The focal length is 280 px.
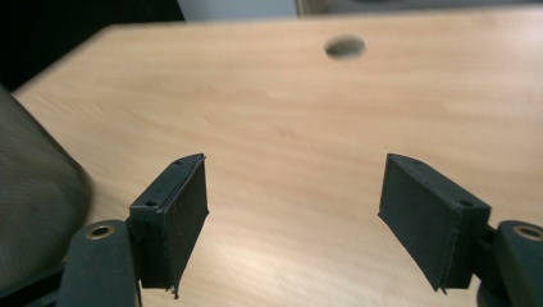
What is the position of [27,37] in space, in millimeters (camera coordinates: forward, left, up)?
(1186, 1043, 495)

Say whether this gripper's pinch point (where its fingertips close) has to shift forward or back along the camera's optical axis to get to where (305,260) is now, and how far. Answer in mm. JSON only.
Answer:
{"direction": "forward", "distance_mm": 82}

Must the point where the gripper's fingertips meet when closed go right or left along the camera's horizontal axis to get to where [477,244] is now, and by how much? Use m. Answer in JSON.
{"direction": "right", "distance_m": 0.042}

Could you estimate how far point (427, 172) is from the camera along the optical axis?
0.084 metres

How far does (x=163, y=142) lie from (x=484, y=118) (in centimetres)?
31.6

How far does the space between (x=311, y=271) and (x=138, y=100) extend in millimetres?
335

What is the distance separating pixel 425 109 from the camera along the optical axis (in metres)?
0.257

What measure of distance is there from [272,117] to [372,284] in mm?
186

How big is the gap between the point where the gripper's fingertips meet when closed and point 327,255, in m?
0.108

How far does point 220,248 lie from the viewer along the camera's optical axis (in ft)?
0.709

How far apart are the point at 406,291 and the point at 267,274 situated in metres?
0.089

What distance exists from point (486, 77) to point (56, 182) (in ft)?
1.351

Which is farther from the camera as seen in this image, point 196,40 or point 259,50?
point 196,40

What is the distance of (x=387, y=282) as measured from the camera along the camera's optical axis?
17.4 cm

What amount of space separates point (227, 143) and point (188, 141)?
49 mm

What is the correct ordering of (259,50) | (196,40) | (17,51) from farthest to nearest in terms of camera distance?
1. (17,51)
2. (196,40)
3. (259,50)

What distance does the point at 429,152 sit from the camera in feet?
0.741

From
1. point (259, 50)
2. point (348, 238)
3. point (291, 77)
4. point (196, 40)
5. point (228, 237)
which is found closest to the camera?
point (348, 238)

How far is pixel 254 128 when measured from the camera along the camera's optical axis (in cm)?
29.6

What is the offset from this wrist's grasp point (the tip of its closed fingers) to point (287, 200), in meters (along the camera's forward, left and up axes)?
(0.117, -0.005, -0.032)

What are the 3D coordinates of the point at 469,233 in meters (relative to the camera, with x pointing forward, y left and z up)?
(0.067, -0.048, -0.020)

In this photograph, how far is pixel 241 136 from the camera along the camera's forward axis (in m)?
0.293

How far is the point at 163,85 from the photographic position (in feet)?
1.330

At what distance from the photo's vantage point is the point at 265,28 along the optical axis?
447mm

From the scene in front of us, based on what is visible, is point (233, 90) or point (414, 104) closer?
point (414, 104)

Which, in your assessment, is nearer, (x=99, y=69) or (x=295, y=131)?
(x=295, y=131)

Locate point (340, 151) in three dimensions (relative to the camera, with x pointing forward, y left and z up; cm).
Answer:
(24.9, -6.2, 0.1)
